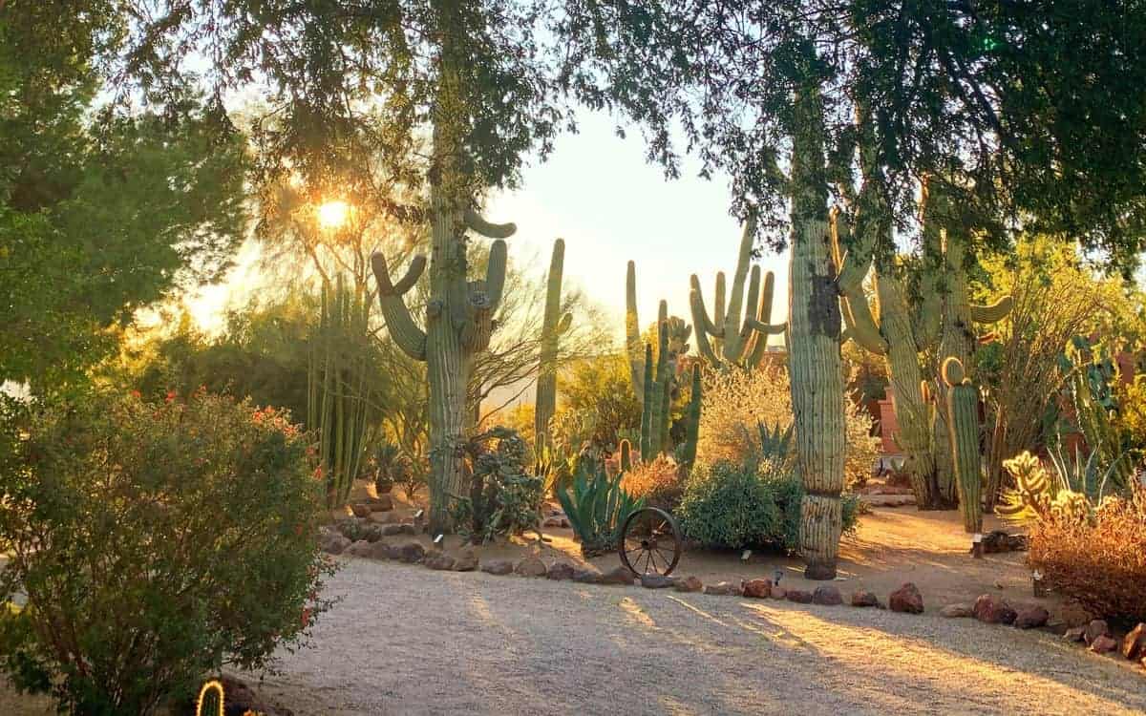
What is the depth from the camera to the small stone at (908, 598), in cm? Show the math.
Edge pixels: (887, 602), (924, 602)
True span across the line of sight ≈ 30.5 cm
Apparent span = 924 − 887 = 37 px
Focal length ≈ 1080 px
Distance from the camera = focal length × true span ÷ apparent span = 1080 × 30.5 ÷ 37 = 890.3 cm
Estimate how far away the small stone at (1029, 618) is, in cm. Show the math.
Edge pixels: (1015, 616), (1050, 616)
True span across the line of sight ≈ 26.0 cm
Apparent span = 1050 − 1015 = 35 px
Distance from the camera = focal length × true span ÷ apparent span = 1080 × 26.0 ÷ 35 = 802.3 cm
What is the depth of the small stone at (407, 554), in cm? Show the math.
Edge pixels: (393, 552), (425, 552)
True span across the line of sight ≈ 35.6 cm
Apparent span = 425 − 393 = 32 px
Distance from the camera = focal length × true span ÷ apparent span = 1080 × 35.6 ÷ 32 = 1201.5 cm
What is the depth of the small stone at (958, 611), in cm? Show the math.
Edge pixels: (940, 610), (973, 610)
True span across the line of sight ≈ 26.9 cm
Apparent span = 973 − 940 = 33 px
Distance from the camera = focal length × true span ÷ apparent span = 1080 × 26.9 ÷ 33 = 880.4 cm
